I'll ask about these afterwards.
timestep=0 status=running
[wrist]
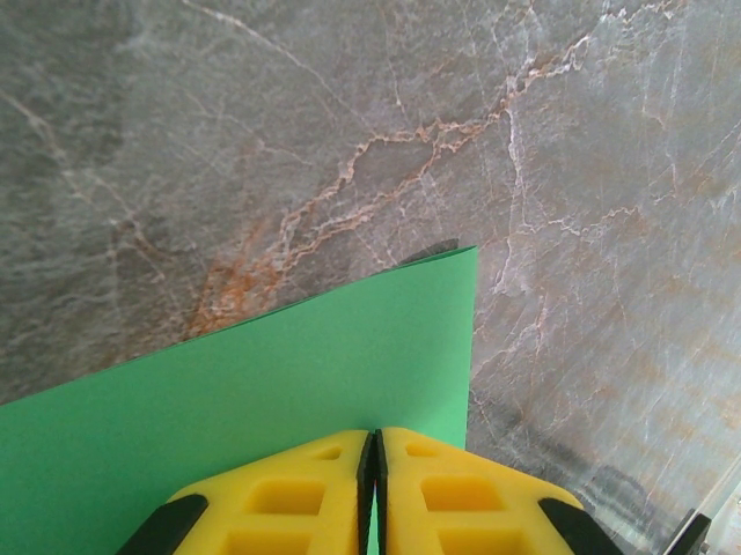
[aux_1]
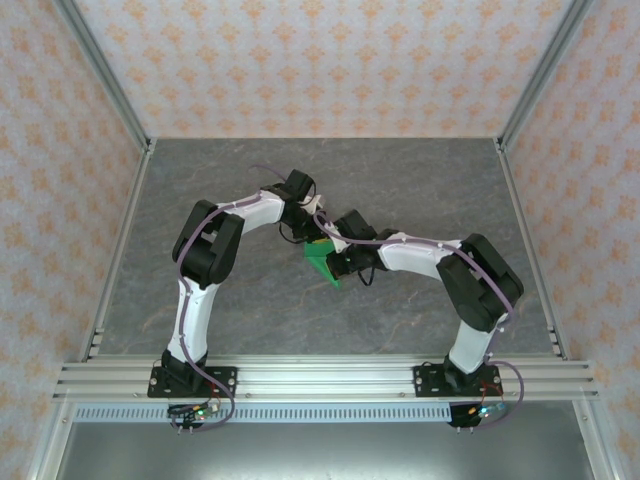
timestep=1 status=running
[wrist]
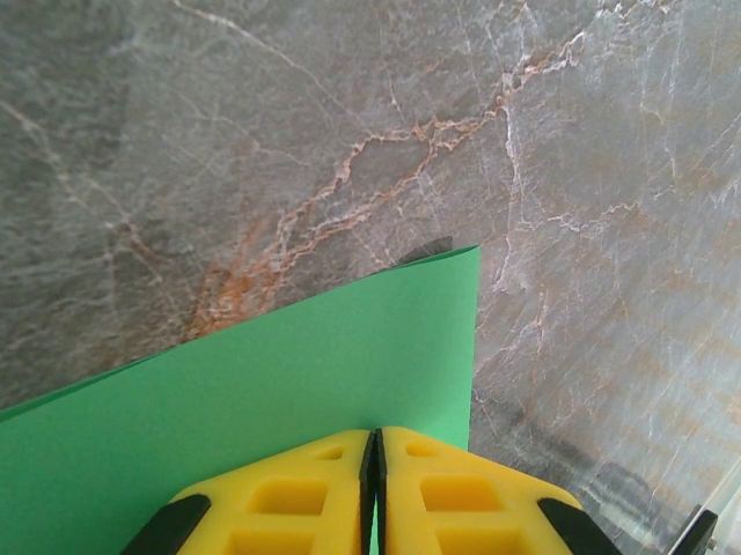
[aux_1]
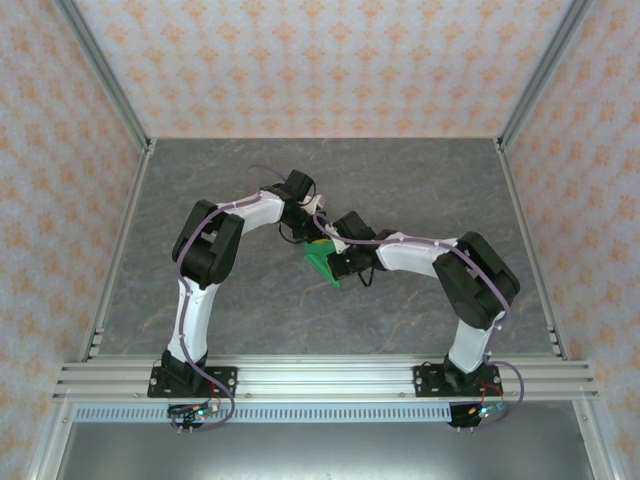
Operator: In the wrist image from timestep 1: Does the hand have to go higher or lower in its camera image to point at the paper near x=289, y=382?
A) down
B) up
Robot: B
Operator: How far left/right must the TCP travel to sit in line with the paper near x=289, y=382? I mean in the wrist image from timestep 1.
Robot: left 1.3 centimeters
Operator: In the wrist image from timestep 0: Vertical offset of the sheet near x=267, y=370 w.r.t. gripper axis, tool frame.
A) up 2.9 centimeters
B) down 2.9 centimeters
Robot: A
